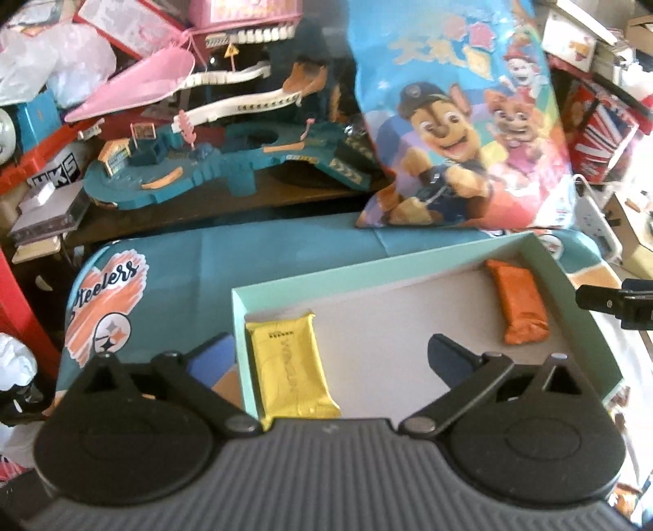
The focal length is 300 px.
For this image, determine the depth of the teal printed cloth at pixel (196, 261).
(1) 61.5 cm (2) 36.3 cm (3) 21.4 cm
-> (2)
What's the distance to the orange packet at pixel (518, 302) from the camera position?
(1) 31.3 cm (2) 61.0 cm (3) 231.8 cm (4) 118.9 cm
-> (1)
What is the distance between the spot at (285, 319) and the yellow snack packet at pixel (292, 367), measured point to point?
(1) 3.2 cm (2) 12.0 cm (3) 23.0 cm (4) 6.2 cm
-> (4)
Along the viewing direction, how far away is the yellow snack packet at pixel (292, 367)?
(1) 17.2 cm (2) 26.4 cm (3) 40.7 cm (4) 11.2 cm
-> (2)
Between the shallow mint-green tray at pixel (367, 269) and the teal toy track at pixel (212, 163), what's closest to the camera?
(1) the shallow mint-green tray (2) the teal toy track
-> (1)
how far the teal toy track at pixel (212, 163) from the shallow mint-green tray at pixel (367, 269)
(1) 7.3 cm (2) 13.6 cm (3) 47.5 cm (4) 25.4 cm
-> (4)
